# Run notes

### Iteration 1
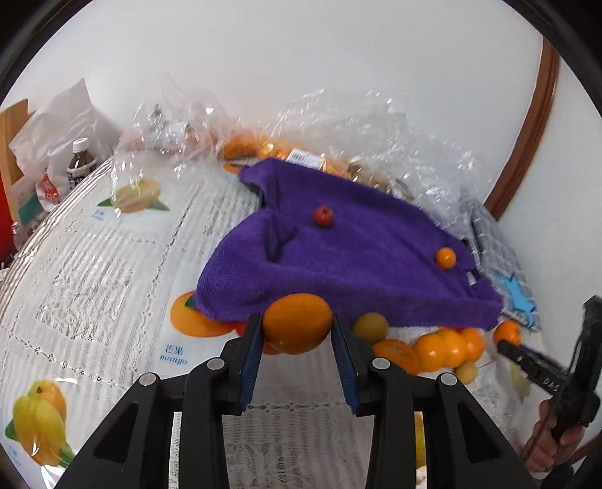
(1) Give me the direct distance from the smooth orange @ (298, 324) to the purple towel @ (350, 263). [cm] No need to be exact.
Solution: 14
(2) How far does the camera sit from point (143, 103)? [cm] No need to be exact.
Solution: 32
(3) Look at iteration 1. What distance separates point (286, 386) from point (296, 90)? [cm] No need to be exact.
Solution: 47

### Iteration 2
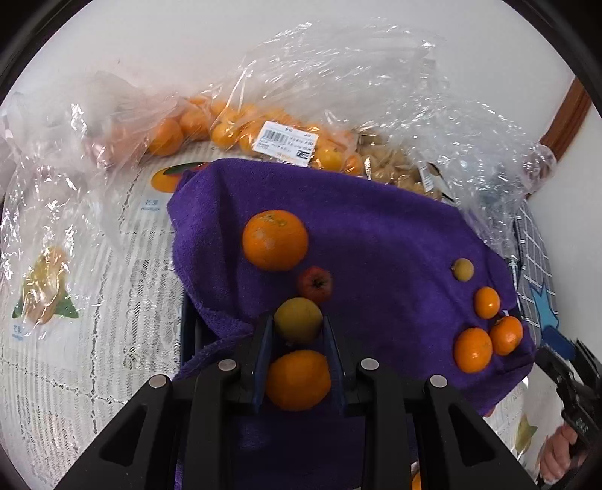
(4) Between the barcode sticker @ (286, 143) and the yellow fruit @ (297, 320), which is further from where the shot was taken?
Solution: barcode sticker
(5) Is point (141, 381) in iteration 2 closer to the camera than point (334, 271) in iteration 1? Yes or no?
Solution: Yes.

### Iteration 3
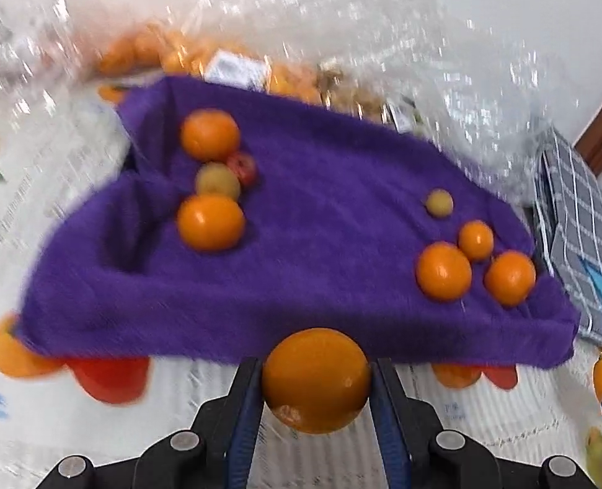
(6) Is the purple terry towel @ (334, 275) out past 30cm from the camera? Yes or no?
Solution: No.
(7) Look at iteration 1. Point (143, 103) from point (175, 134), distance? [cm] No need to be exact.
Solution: 25
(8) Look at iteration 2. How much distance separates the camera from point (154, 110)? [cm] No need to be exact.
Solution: 16
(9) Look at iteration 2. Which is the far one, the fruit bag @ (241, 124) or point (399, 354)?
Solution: fruit bag @ (241, 124)
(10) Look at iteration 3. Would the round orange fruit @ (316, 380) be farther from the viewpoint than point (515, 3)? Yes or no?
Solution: No.
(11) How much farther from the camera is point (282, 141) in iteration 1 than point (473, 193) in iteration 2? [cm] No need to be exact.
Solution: 12
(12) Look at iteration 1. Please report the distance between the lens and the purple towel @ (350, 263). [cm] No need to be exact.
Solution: 23
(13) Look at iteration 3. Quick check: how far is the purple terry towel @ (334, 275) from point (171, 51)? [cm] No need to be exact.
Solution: 28
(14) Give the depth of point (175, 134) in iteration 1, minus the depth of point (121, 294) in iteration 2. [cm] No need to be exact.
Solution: 11
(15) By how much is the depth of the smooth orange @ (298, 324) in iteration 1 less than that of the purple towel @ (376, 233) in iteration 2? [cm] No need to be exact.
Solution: 10
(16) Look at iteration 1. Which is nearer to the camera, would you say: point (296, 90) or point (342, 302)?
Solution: point (342, 302)
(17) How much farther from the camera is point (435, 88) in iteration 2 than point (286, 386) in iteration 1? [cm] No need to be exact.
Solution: 7
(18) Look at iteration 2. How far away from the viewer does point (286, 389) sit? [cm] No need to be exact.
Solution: 10
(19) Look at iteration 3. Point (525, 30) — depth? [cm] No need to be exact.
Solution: 43
